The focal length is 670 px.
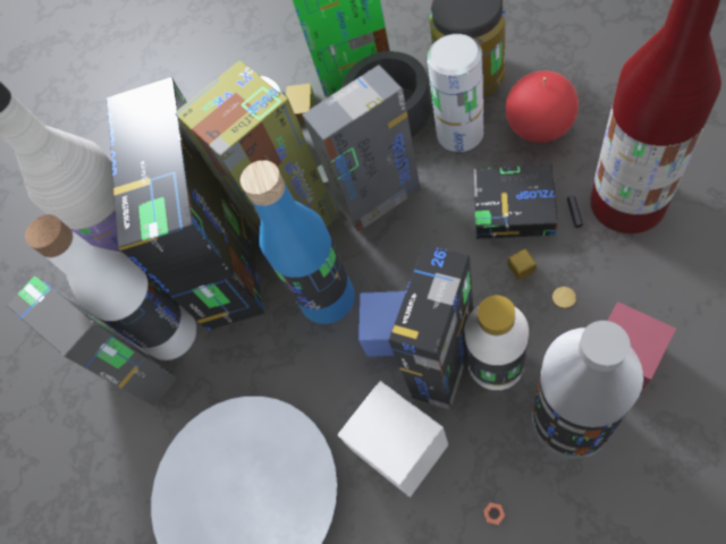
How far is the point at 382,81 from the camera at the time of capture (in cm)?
60.7

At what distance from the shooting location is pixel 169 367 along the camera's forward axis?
0.708 metres

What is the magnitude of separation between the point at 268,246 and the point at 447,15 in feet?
1.081

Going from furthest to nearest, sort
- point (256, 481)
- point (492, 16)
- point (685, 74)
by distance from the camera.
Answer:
point (492, 16) > point (256, 481) > point (685, 74)

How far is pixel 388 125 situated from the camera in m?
0.628

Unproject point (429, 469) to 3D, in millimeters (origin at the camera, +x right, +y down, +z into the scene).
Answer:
(61, 181, 612)

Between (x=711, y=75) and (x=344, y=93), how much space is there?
0.299 metres

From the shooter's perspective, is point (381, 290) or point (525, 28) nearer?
point (381, 290)

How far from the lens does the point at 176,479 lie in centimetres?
64.1

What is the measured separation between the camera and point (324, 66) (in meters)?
0.788

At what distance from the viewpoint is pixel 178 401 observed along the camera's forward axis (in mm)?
690

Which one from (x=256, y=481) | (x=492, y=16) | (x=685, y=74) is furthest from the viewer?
(x=492, y=16)

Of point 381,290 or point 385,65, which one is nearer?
point 381,290

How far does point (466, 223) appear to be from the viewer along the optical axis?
72.0cm

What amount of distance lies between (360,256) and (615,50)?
391 millimetres

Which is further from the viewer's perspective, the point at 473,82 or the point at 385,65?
the point at 385,65

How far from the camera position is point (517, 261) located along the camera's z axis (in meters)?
0.669

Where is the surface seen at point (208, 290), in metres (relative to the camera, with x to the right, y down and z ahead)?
(-0.149, 0.018, 0.644)

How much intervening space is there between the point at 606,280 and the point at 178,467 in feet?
1.503

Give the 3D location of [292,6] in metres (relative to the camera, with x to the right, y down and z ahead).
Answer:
(-0.097, -0.364, 0.913)

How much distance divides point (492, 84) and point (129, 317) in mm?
473

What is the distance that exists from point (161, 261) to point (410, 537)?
0.328 metres

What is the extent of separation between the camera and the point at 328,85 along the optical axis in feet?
2.679
